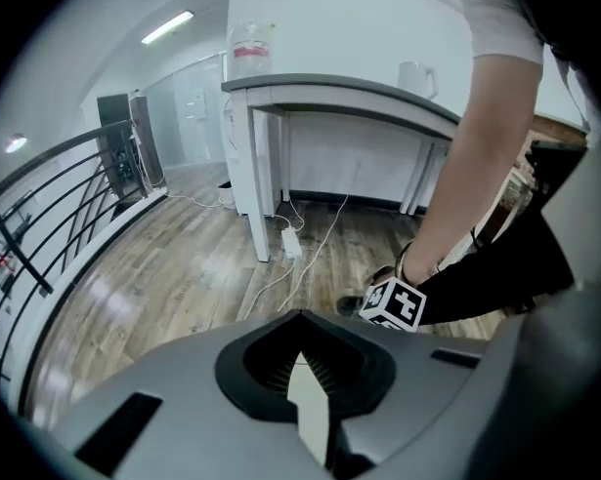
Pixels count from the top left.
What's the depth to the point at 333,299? approx. 24.1 in
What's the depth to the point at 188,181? approx. 70.3 in
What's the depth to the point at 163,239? approx. 33.2 in
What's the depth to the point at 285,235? approx. 34.1 in
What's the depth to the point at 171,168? approx. 110.1 in
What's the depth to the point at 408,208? approx. 47.3 in
